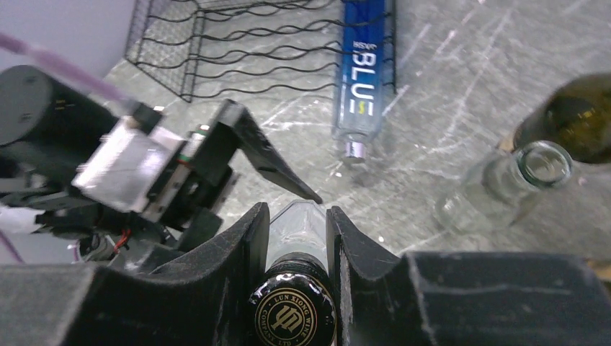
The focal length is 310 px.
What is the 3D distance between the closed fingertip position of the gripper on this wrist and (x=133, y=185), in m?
0.10

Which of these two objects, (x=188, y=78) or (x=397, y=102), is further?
(x=188, y=78)

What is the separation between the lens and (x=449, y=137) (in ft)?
1.48

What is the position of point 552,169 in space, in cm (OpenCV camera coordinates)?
(14.3, -0.2, 18.3)

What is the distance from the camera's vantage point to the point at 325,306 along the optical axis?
0.10m

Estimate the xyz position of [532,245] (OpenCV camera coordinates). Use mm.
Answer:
(283, 94, 396)

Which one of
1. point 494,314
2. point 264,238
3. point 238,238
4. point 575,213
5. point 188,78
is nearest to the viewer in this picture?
point 494,314

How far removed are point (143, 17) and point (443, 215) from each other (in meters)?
0.69

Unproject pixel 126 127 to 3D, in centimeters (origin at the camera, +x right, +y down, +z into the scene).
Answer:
(-10.0, -2.4, 16.9)

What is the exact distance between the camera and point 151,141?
0.17m

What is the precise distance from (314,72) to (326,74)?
0.02 m

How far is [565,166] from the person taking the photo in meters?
0.18

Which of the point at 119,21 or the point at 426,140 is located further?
the point at 119,21

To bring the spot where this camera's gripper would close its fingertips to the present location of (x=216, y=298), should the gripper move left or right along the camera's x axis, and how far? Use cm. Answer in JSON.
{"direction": "left", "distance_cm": 1.7}

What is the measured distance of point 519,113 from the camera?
0.44 metres

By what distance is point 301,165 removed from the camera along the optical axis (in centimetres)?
49.4

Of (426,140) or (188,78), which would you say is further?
(188,78)

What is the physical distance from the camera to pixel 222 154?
0.834ft

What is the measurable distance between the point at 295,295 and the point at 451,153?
407 mm

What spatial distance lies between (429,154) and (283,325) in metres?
0.40

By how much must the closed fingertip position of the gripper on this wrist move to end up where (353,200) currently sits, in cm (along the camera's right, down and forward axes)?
(6.8, 2.4, 31.3)

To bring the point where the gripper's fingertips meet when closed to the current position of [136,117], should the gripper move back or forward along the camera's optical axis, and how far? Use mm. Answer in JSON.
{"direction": "forward", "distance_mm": 21}

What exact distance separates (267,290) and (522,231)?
419 mm

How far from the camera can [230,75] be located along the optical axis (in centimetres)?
56.6

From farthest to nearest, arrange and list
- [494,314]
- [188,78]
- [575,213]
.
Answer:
[188,78] > [575,213] > [494,314]

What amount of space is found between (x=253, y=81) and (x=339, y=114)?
8.38 inches

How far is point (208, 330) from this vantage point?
0.07 meters
